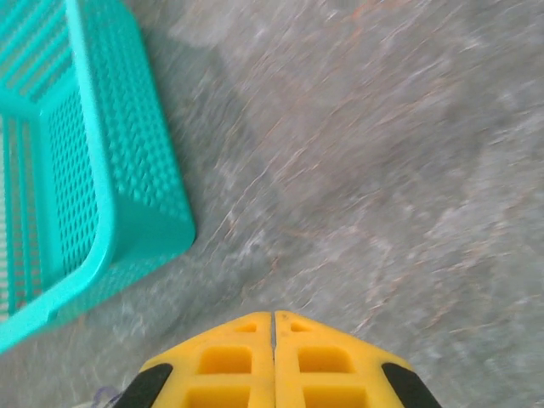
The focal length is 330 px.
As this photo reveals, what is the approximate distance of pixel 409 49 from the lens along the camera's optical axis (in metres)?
0.212

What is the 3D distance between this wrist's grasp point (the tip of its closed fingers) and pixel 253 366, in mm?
30

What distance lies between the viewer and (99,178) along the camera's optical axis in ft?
0.547

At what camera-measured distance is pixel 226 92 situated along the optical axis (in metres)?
0.283

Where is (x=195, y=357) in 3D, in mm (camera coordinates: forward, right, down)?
(66, -16, 31)

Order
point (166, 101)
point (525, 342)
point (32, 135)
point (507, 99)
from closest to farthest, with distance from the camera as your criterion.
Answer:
point (525, 342)
point (507, 99)
point (166, 101)
point (32, 135)

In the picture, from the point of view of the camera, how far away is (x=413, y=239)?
19.0 cm

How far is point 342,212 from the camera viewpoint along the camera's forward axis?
21.3 cm

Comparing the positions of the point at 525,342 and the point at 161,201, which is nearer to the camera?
the point at 525,342

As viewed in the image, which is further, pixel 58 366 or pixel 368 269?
pixel 58 366

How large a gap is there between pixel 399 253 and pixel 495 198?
57mm

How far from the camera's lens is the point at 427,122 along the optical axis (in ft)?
0.649

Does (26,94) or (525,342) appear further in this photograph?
(26,94)

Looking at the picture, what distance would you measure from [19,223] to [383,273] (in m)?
0.371

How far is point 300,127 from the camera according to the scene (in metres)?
0.240

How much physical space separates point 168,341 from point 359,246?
17.0cm

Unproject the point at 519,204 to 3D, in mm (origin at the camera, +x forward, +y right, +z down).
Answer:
(168, 125, 2)

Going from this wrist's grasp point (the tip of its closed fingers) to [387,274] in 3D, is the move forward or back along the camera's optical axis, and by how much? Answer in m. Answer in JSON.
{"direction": "forward", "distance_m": 0.100}

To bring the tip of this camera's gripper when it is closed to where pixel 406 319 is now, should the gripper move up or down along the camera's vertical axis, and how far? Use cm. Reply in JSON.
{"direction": "down", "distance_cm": 3.0}

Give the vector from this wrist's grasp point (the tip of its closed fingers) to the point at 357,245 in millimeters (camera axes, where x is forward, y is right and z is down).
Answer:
(111, 50, -8)

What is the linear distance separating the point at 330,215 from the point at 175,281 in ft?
0.461

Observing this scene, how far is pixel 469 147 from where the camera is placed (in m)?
0.184

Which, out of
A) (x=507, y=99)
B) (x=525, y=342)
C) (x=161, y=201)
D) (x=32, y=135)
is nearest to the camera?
(x=525, y=342)

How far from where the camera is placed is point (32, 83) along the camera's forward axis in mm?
403

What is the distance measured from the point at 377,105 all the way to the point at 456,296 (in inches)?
4.84

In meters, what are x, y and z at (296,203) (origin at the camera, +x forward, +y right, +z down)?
(0.231, 0.014, 0.002)

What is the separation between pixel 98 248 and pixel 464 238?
18.8 cm
